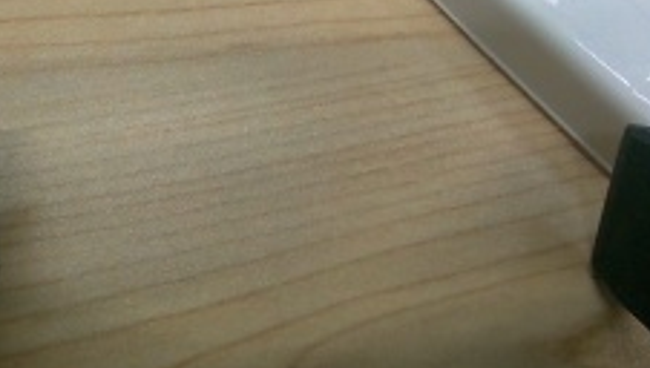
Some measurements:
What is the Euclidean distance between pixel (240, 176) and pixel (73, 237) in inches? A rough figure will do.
1 inch
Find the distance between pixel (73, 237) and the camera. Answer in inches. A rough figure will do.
4 inches
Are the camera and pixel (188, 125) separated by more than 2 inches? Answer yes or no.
Yes
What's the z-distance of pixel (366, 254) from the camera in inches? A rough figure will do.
4 inches
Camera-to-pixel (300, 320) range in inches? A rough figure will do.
4 inches
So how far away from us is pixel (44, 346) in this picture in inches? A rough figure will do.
4 inches
